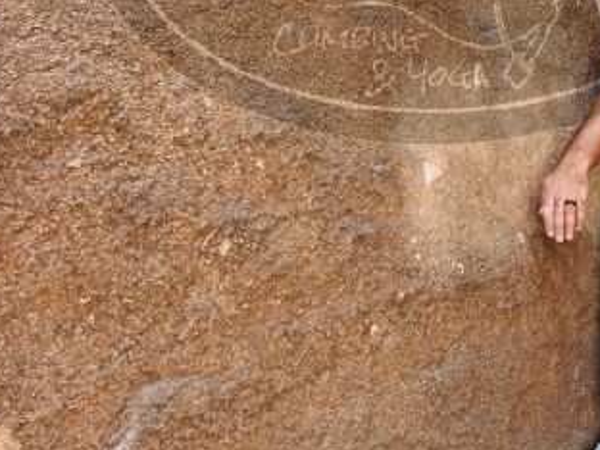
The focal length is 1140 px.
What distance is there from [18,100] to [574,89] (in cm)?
85

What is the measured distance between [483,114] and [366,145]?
215mm

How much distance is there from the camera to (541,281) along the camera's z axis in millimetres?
1624

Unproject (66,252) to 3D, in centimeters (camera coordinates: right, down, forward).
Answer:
(-23, 3, 118)

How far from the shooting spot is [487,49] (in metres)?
1.52

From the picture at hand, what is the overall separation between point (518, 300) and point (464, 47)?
0.37m

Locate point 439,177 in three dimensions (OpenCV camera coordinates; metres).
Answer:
(0.18, -0.06, 1.48)

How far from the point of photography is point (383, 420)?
4.76 ft

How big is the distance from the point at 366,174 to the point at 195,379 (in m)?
0.32

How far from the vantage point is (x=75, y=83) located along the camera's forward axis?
1.17 meters

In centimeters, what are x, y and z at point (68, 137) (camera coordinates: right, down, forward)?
(-23, -9, 117)

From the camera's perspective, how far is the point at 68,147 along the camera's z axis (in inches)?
46.3

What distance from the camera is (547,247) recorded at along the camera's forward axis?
5.34 ft

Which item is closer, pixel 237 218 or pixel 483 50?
pixel 237 218

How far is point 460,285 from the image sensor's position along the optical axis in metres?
1.51

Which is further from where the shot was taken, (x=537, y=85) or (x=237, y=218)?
(x=537, y=85)

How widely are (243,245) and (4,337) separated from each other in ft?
0.90

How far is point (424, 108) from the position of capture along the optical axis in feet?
4.79

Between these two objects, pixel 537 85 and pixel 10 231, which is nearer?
pixel 10 231

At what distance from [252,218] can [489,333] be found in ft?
1.42

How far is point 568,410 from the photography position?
1704mm
